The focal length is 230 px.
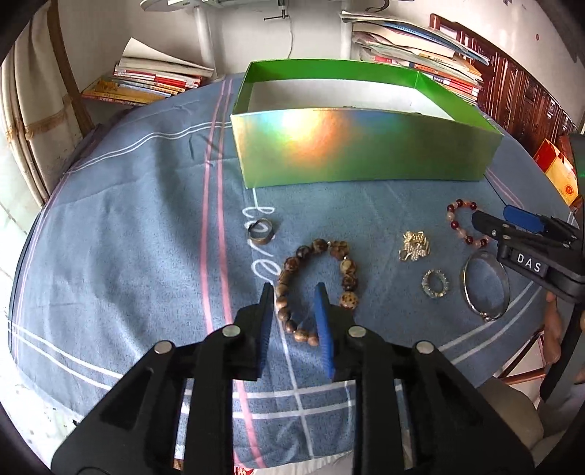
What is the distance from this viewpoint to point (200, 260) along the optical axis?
154mm

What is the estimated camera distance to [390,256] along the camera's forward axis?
154 mm

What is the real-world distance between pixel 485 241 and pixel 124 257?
325 millimetres

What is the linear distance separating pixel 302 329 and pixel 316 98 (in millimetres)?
321

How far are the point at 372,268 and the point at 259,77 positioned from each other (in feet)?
0.980

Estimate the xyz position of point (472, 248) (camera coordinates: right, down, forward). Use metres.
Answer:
(0.160, 0.015, 0.152)

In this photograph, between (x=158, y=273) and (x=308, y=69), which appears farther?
(x=308, y=69)

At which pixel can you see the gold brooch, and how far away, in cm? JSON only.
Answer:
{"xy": [415, 246], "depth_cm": 14.2}

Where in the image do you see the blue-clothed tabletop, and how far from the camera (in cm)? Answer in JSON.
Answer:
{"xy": [146, 227], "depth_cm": 17.5}

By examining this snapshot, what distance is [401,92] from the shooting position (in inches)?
11.54

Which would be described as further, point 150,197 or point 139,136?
point 139,136

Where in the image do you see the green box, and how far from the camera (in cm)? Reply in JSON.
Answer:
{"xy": [366, 150], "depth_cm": 16.7}

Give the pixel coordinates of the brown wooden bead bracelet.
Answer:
(317, 289)

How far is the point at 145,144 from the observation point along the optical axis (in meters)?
0.261

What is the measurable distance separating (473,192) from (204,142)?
32.8cm

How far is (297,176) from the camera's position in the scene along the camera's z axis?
187mm

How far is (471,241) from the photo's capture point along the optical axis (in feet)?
0.496

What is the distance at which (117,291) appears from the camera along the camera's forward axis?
0.137 m

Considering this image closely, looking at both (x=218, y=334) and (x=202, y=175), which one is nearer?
(x=218, y=334)

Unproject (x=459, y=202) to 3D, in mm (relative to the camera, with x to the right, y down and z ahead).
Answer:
(165, -29, 176)

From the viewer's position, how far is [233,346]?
0.234 ft
